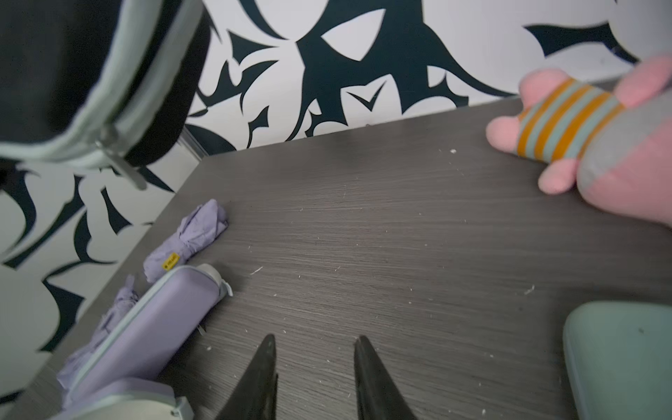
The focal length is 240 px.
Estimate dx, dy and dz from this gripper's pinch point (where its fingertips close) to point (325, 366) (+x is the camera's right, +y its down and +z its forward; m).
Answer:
(0.002, 0.105, 0.159)

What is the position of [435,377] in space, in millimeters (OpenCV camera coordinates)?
(102, 140, 213)

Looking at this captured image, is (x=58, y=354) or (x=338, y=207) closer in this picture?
(x=338, y=207)

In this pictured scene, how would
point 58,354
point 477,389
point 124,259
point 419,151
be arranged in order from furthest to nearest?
point 124,259 → point 58,354 → point 419,151 → point 477,389

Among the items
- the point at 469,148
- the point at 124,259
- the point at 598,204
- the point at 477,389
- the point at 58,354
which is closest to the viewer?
the point at 477,389

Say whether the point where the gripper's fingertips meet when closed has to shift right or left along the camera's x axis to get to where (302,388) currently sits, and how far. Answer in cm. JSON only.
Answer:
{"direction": "left", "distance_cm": 2.3}

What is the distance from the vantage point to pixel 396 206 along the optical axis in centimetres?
34.8

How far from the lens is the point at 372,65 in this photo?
445 mm

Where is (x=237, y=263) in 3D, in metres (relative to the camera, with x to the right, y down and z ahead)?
(-0.148, 0.082, 0.404)

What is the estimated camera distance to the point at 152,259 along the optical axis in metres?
0.432

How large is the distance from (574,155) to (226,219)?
536mm

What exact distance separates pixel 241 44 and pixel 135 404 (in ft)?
1.893

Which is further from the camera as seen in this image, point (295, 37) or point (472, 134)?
point (295, 37)

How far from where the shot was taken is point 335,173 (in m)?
0.453

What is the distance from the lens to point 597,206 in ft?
0.778

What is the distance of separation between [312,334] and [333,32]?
46.6 cm

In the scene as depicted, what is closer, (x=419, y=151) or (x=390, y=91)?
(x=419, y=151)

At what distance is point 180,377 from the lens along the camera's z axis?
316 mm

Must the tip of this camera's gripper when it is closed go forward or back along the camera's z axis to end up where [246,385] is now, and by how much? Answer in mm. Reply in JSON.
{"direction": "back", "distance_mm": 24}

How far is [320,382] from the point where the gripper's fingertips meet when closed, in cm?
19.1

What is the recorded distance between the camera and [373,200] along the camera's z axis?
0.372 m

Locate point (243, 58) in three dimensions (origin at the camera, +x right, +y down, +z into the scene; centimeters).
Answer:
(-17.6, -31.6, 51.7)

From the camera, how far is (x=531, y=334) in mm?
205

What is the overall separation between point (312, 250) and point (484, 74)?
1.324 ft

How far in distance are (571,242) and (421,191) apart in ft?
0.528

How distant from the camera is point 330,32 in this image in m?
0.429

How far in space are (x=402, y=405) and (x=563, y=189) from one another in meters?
0.310
